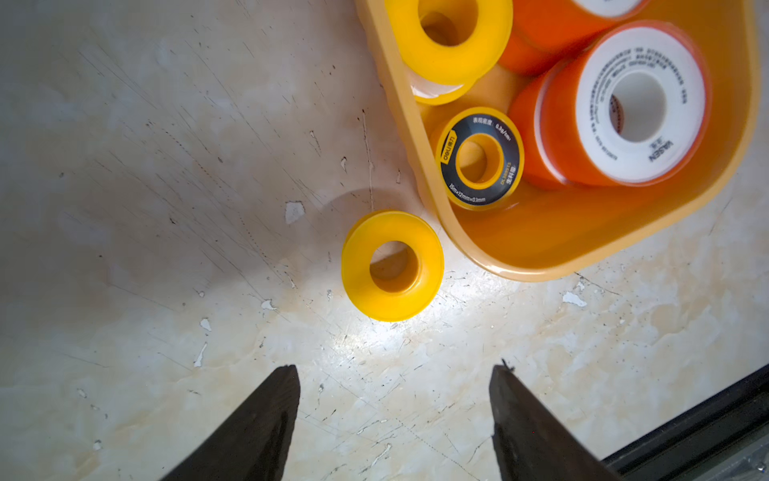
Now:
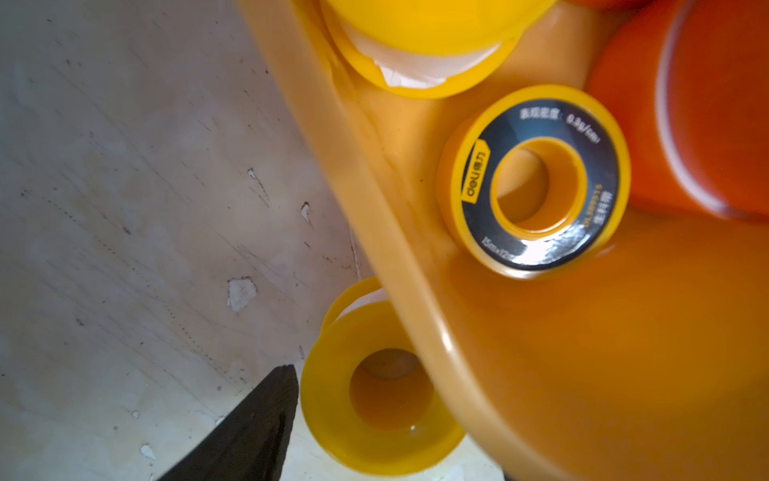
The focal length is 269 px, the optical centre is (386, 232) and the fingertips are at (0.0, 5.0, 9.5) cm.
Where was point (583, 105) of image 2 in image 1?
[503, 120]
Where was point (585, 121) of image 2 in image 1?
[504, 128]
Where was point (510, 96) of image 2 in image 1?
[468, 110]
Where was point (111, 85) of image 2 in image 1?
[227, 63]
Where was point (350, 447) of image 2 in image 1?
[373, 305]
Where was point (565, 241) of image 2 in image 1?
[492, 190]
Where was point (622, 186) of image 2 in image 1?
[520, 164]
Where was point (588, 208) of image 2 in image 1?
[504, 174]
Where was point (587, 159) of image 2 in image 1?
[504, 148]
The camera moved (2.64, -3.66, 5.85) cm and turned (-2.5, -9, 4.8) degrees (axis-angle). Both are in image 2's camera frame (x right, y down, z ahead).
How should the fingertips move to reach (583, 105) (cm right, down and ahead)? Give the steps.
Same point in image 1: (503, 120)
Lens distortion: small
With the camera's turn undone = (503, 120) rotated by (2.5, 9, -4.8) degrees = (549, 83)
Shift in x = 549 - 583 = -34 px
Pixels from centre = 549 - 386 = 163 px
Depth = (focal length * move right - pixels from centre * move ahead) / shift = (269 * 2.64 - 163 * 5.85) / (-34) = (710.16 - 953.55) / (-34) = -243.39 / (-34) = 7.2 cm
Right of the camera ~ 5.3 cm
Down from the camera ~ -3.2 cm
Offset = (right, down, depth) - fingertips = (5.3, -3.2, 7.2) - (0.0, 5.0, 9.5) = (5.3, -8.2, -2.3) cm
Is that point where the fingertips would close? no
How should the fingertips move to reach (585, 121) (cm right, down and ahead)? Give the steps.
Same point in image 1: (504, 128)
Lens distortion: small
With the camera's turn undone = (504, 128) rotated by (2.5, 9, -4.8) degrees = (551, 92)
Shift in x = 551 - 585 = -34 px
Pixels from centre = 551 - 386 = 165 px
Depth = (focal length * move right - pixels from centre * move ahead) / shift = (269 * 2.64 - 165 * 5.85) / (-34) = (710.16 - 965.25) / (-34) = -255.09 / (-34) = 7.5 cm
Right of the camera ~ 5.6 cm
Down from the camera ~ -2.9 cm
Offset = (right, down, depth) - fingertips = (5.6, -2.9, 7.5) - (0.0, 5.0, 9.5) = (5.6, -7.9, -2.0) cm
Is that point where the fingertips would close? no
